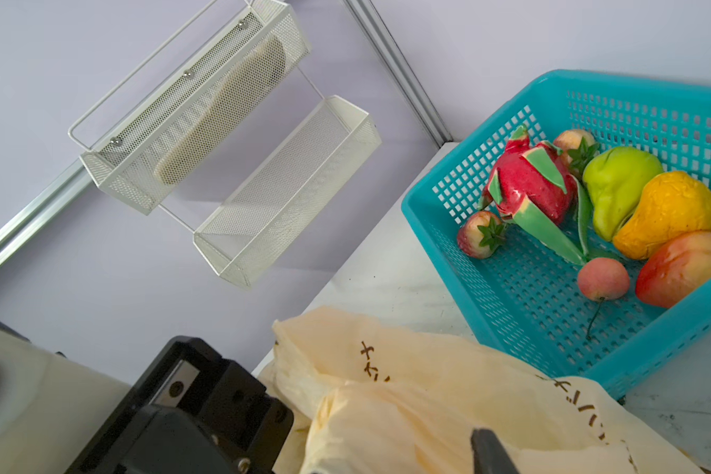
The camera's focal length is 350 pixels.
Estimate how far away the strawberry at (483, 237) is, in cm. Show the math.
Actual size ≈ 5.0 cm
Opposite edges: (466, 221), (496, 249)
Size in the image = √((496 - 466)² + (249 - 221)²) = 41 px
Distance = focal length · actual size / size in the image = 350 · 5.0 / 41 = 42.7 cm
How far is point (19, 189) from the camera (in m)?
0.497
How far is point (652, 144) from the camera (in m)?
0.354
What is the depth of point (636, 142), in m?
0.374
